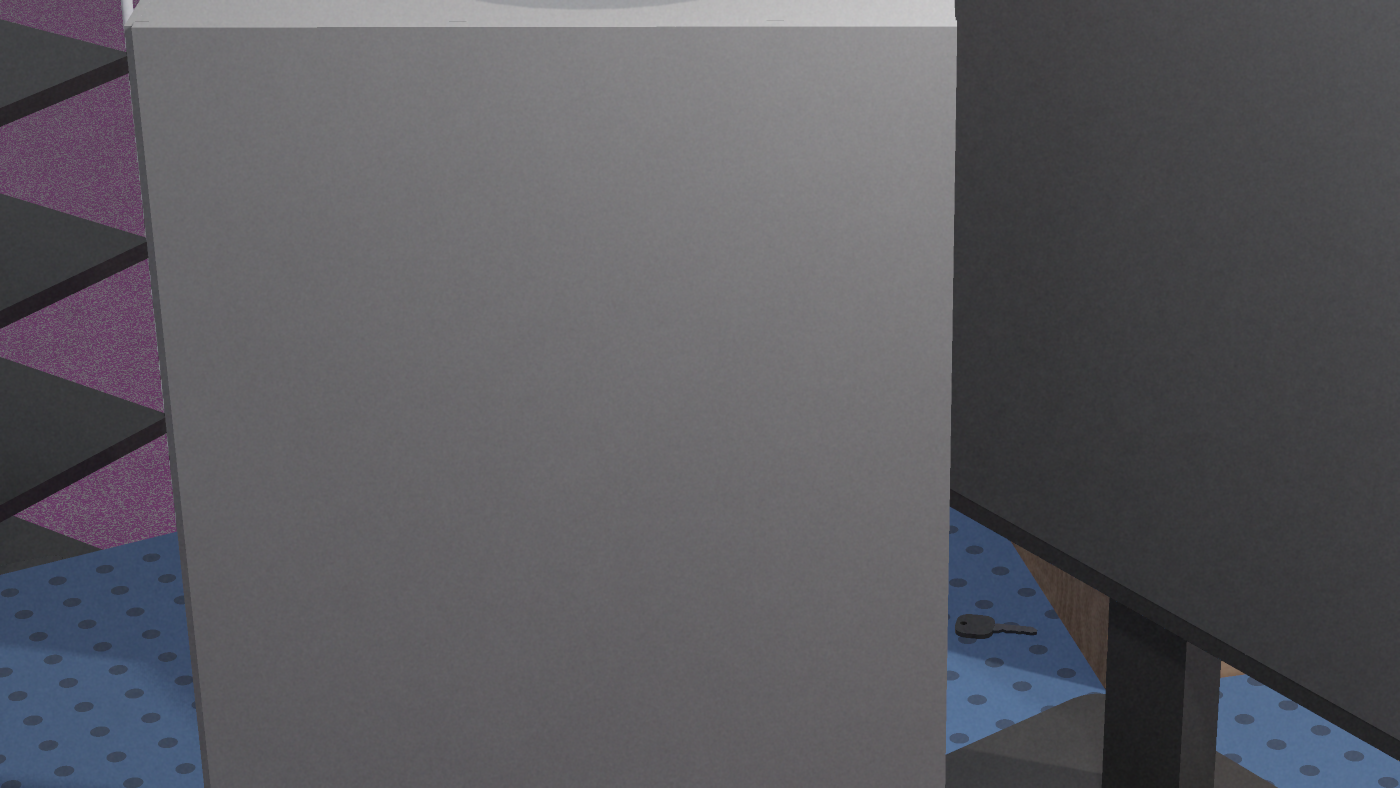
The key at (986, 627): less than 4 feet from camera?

no

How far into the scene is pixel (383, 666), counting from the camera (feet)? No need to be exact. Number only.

4

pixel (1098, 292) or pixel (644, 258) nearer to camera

pixel (644, 258)

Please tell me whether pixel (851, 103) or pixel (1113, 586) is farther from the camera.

pixel (1113, 586)

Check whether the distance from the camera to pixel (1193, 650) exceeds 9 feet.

no

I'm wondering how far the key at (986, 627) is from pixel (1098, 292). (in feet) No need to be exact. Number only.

1

